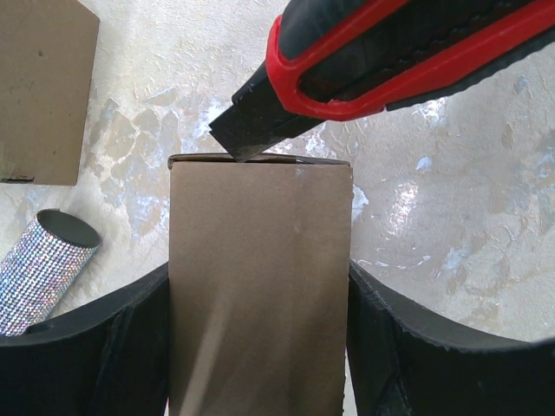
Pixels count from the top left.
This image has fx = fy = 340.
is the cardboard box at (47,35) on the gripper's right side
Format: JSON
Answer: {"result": false}
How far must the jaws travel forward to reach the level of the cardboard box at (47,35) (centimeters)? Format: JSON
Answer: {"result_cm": 11.2}
